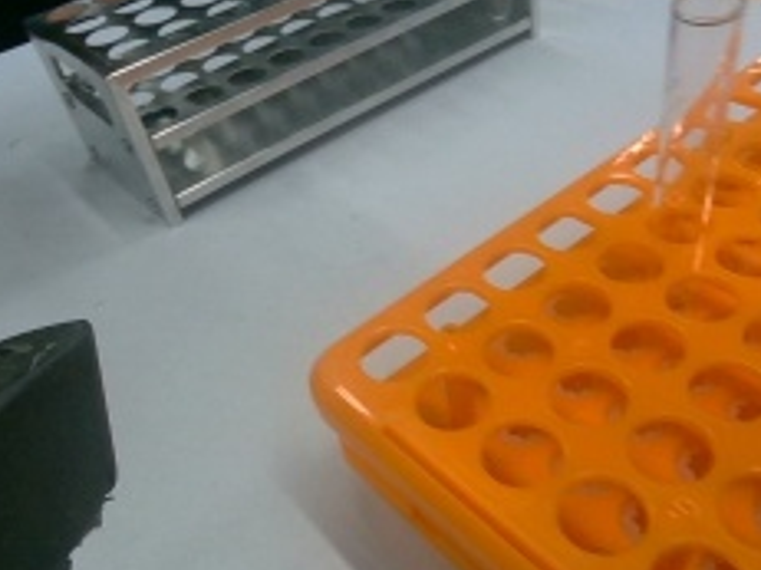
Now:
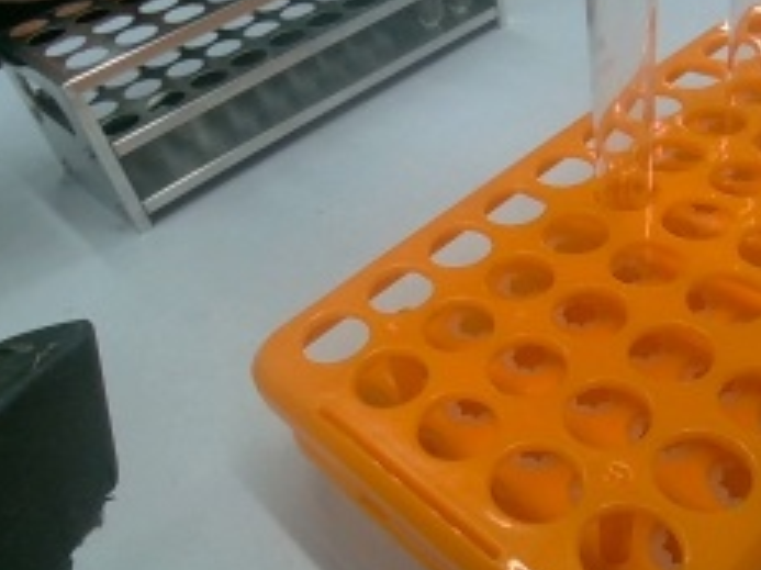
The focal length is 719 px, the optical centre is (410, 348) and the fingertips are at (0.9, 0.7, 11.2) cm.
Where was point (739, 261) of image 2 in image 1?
out of view
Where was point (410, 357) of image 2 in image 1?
[470, 379]
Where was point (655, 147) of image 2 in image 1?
[710, 180]
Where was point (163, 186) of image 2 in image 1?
[195, 181]
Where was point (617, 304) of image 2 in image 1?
[675, 338]
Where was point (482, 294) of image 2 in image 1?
[539, 319]
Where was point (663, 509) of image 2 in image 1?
[730, 547]
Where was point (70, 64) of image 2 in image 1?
[113, 54]
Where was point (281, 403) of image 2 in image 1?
[340, 418]
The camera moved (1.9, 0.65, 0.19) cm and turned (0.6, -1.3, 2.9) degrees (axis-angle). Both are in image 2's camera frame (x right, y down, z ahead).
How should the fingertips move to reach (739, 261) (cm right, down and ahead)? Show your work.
In image 1: out of view, so can't triangulate
Depth by eye ≈ 17.4 cm
Right of the camera = (x − centre x) × depth ÷ focal length = (739 − 410) × 17.4 ÷ 719 = 8.0 cm
Down from the camera = (y − centre y) × depth ÷ focal length = (261 − 348) × 17.4 ÷ 719 = -2.1 cm
Offset = (right, down, depth) − fingertips = (8.0, -2.1, 17.4) − (0.9, 0.7, 11.2) = (7.1, -2.8, 6.2) cm
Between the fingers? no
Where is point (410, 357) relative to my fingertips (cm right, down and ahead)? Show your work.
In image 1: (470, 379)
Lens distortion: small
With the camera's turn undone = (470, 379) rotated by (-0.6, 1.3, -2.9) degrees = (488, 383)
Parallax in x = 488 − 410 = 78 px
Pixels from centre = 488 − 410 = 78 px
Depth = (focal length × move right − pixels from centre × move ahead) ÷ parallax = (719 × 1.9 − 78 × 0.19) ÷ 78 = (1366.1 − 14.82) ÷ 78 = 1351.28 ÷ 78 = 17.3 cm
Right of the camera = (x − centre x) × depth ÷ focal length = (410 − 410) × 17.3 ÷ 719 = 0.0 cm
Down from the camera = (y − centre y) × depth ÷ focal length = (357 − 348) × 17.3 ÷ 719 = 0.2 cm
Offset = (right, down, depth) − fingertips = (0.0, 0.2, 17.3) − (0.9, 0.7, 11.2) = (-0.9, -0.5, 6.1) cm
Between the fingers? no
